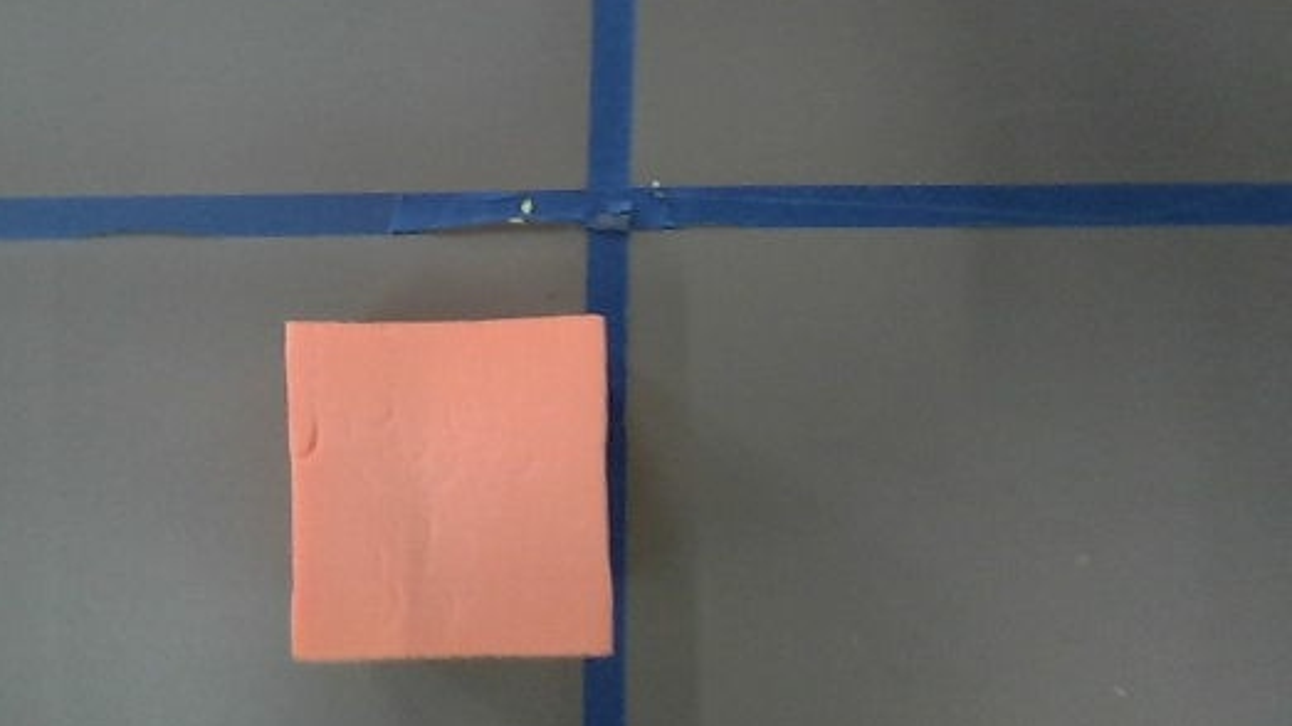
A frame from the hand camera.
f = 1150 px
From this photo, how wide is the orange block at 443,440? 59 mm.
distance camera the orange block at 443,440 217 mm.
